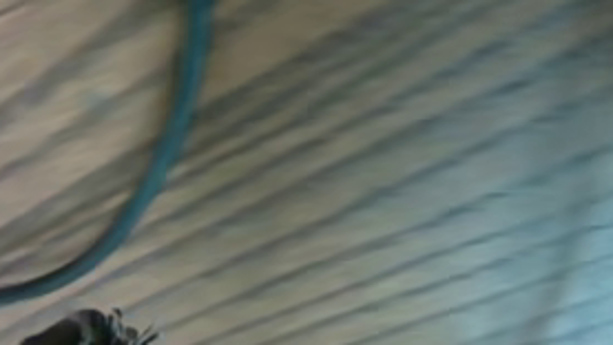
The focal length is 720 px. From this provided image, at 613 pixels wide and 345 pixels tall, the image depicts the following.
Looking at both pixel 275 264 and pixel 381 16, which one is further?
pixel 275 264

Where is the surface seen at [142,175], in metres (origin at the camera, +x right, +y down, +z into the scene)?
(-0.032, 0.000, 0.155)

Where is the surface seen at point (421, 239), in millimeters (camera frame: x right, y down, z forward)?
(23, 13, 145)

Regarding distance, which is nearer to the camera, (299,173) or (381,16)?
(381,16)

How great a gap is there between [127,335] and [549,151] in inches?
4.25

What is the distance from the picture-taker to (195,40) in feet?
0.44

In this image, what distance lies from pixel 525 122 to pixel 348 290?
5.5 centimetres

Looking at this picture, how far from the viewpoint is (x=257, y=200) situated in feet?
0.49

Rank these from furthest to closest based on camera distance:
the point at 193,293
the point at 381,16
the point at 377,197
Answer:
the point at 193,293 → the point at 377,197 → the point at 381,16

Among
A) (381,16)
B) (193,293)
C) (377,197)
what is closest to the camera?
(381,16)

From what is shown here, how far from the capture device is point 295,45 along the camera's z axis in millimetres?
130

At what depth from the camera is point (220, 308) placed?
0.17 metres

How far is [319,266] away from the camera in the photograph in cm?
15.5

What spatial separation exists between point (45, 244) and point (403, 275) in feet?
0.26

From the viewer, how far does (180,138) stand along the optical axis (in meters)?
0.15

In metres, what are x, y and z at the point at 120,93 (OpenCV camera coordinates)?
(-0.035, -0.015, 0.145)

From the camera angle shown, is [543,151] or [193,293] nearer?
[543,151]

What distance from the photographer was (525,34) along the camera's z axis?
4.60 inches

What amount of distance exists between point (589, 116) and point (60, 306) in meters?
0.13

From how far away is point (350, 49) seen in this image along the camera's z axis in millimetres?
127

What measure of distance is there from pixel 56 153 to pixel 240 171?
39 millimetres

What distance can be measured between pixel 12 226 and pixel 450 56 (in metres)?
0.10

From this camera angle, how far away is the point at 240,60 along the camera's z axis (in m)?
0.13
